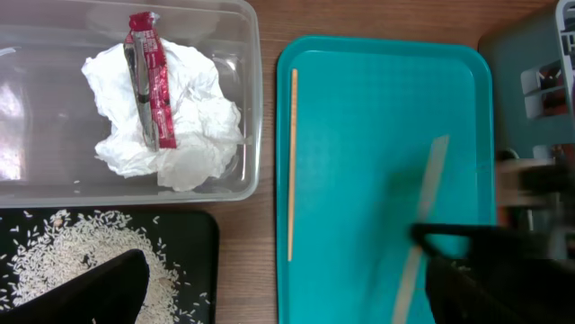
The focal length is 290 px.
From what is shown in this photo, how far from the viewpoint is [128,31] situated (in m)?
0.33

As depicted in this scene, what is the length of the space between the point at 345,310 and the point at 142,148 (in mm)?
319

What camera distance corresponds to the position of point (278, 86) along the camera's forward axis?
366mm

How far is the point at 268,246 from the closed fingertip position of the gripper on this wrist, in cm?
28.2

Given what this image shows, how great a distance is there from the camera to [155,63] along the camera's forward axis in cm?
26.8

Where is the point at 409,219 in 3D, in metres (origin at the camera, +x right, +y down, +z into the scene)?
(0.165, 0.076, 0.397)

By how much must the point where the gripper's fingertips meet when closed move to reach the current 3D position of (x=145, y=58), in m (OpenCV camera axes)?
(-0.126, -0.127, 0.164)

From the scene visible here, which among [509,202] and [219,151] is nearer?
[509,202]

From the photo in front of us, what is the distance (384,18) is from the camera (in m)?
0.40

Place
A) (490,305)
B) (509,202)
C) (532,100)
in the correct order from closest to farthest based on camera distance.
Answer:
(490,305)
(509,202)
(532,100)

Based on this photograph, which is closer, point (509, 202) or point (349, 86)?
point (509, 202)

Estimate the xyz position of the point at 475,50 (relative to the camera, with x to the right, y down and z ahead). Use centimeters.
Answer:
(26.6, -15.9, 40.9)

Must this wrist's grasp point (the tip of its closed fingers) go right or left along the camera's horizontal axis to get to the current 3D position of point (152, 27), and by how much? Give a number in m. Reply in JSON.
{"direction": "left", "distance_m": 0.119}

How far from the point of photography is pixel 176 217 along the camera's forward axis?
0.35 metres

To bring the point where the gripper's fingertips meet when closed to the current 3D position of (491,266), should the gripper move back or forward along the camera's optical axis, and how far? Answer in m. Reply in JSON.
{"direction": "forward", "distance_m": 0.121}

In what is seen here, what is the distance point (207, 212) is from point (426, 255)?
247 mm

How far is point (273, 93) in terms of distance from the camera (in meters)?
0.37

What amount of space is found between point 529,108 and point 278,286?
38.9 cm

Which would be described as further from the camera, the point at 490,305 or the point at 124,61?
the point at 124,61

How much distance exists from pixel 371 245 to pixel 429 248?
10.4 centimetres

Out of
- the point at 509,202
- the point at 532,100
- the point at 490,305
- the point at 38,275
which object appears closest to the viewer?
the point at 490,305

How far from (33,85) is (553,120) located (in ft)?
1.99

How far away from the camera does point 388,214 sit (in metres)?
0.39

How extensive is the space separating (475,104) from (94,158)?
50.9cm

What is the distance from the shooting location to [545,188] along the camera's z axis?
216mm

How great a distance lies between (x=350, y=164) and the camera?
0.39 m

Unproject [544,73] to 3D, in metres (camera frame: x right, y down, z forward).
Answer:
(0.307, -0.107, 0.345)
